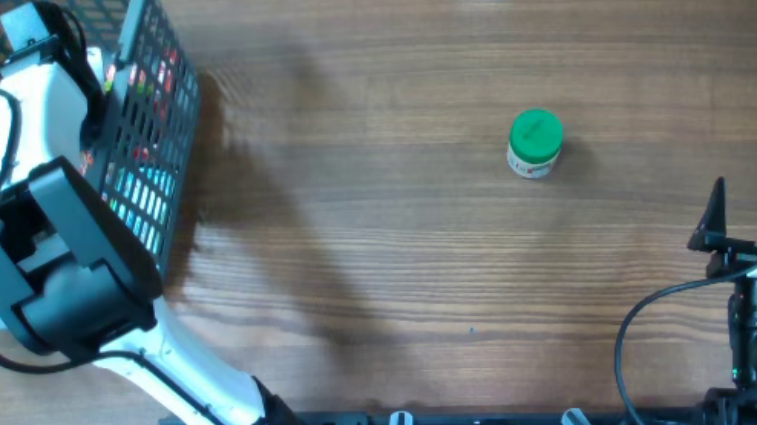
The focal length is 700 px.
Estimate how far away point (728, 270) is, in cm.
70.0
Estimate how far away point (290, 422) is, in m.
0.716
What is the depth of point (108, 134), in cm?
79.8
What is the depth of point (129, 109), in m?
0.828
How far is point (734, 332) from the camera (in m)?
0.685
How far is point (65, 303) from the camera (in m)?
0.496
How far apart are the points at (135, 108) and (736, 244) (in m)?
0.688
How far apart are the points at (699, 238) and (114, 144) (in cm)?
66.0
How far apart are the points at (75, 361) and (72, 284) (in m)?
0.067
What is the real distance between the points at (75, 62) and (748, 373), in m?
0.696
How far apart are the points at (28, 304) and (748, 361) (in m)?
0.605
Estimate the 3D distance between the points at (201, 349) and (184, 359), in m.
0.050
